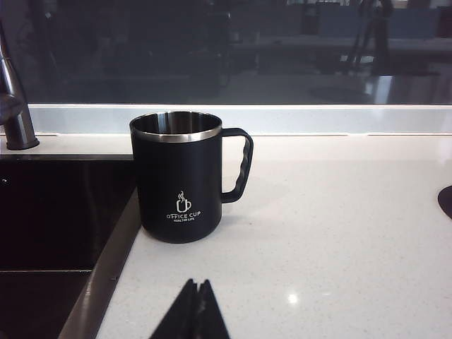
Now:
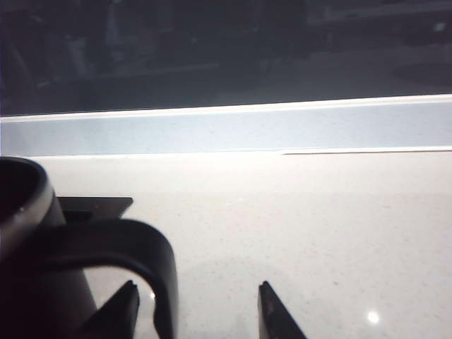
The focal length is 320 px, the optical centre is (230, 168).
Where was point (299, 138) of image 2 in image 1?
[258, 126]
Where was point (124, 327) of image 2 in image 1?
on the gripper
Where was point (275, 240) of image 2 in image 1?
[256, 170]
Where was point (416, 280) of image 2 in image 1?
[319, 180]
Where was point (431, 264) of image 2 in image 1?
[325, 175]
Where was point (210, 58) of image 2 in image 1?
[205, 75]
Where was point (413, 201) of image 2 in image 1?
[319, 156]
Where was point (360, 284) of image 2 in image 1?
[297, 181]
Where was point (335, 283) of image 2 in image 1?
[287, 182]
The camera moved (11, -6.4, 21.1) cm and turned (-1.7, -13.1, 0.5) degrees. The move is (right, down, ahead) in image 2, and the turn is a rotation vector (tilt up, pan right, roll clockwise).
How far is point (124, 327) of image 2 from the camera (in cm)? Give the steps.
Same point in image 1: it moves with the camera, so can't triangulate
Depth by eye ≈ 9.3 cm
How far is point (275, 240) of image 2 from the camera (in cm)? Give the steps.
Same point in image 1: (256, 170)
Lens distortion: small
Corrected for the turn = (256, 170) rotated by (1.7, 13.1, -0.5) degrees = (332, 160)
Parallax in y = 160 - 240 = -80 px
Pixels from centre = 160 - 168 = -8 px
Depth = (focal length · move down - pixels from centre · move ahead) / parallax = (320 · (-6.4) - (-8) · 21.1) / (-80) = (-2048 - (-168.8)) / (-80) = -1879.2 / (-80) = 23.5 cm
